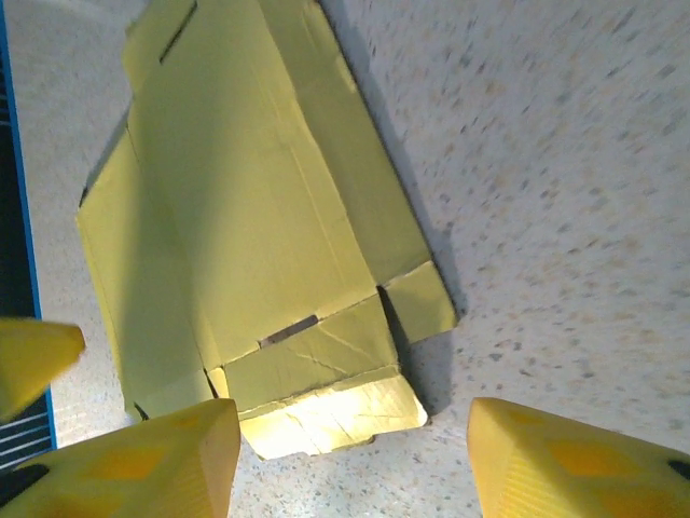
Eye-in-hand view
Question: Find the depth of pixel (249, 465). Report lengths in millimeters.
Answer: It's 279 mm away.

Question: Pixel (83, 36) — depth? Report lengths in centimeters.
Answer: Roughly 38.5 cm.

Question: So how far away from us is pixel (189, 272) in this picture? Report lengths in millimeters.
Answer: That's 283 mm.

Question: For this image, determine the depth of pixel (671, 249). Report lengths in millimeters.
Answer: 124 mm, roughly.

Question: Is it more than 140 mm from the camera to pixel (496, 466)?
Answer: No.

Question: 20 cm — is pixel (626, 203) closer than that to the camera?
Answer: Yes.

